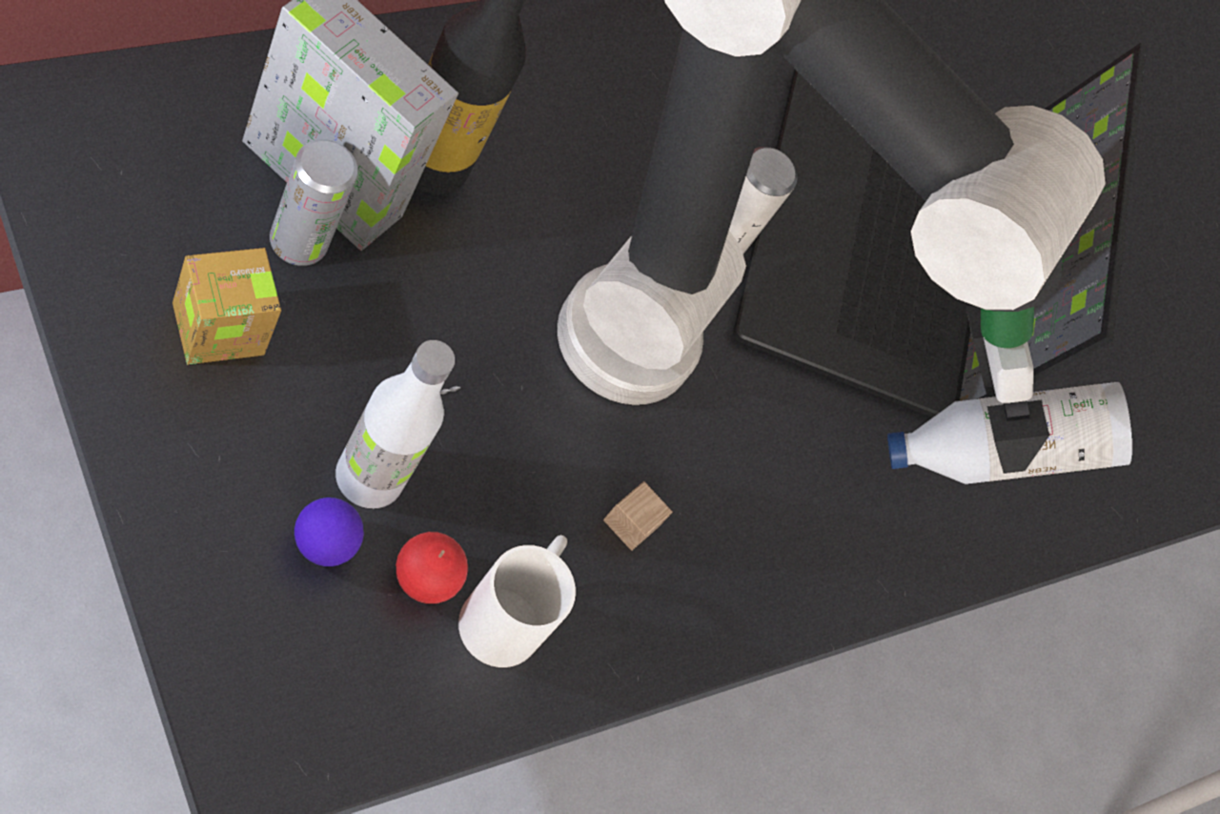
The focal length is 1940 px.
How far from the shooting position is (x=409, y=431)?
1534 millimetres

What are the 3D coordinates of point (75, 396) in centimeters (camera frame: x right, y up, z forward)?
(-44.6, 0.9, 161.6)

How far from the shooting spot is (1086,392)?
159.0 cm

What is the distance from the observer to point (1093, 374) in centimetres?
198.5

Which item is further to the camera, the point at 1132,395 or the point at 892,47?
the point at 1132,395

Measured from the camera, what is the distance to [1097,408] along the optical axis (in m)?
1.58

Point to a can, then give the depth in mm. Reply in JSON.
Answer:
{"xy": [313, 201], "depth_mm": 1640}

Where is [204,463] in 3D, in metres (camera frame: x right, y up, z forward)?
(-0.341, -0.048, 1.628)

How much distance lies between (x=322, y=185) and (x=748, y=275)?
1.509 ft

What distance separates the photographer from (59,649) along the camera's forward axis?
7.215ft

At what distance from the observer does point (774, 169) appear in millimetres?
1789

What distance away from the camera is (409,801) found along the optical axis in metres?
2.26

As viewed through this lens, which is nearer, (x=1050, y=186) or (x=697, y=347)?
(x=1050, y=186)

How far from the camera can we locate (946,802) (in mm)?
2485

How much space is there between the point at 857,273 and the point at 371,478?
22.76 inches

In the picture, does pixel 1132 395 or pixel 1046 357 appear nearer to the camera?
pixel 1046 357

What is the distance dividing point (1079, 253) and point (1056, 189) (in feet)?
1.54

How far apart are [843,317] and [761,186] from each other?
187 millimetres
